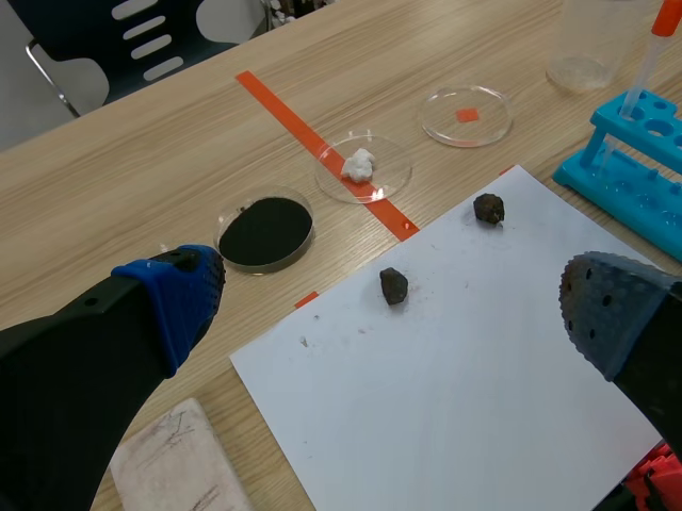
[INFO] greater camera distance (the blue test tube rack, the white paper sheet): the blue test tube rack
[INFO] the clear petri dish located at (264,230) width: 90 millimetres
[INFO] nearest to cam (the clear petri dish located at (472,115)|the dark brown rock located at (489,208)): the dark brown rock
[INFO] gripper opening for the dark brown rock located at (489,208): 22 millimetres
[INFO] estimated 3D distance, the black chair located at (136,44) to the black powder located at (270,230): 910 millimetres
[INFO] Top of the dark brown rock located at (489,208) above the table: 21 millimetres
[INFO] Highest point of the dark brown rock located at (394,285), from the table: 19 millimetres
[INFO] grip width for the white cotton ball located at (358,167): 27 millimetres
